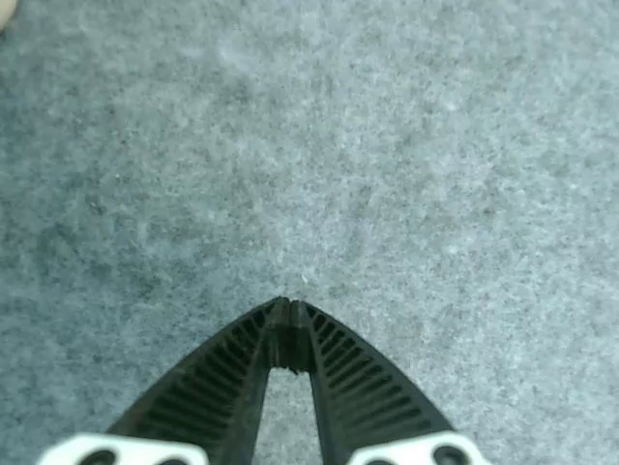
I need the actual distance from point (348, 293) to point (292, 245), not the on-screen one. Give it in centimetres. 2.3 cm.
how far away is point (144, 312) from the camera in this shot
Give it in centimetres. 13.0 cm.
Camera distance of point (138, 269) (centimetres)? 13.1 cm.
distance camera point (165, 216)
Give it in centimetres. 13.3 cm.
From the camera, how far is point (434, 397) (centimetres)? 14.0 cm.
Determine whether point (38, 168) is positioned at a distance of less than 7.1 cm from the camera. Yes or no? No.
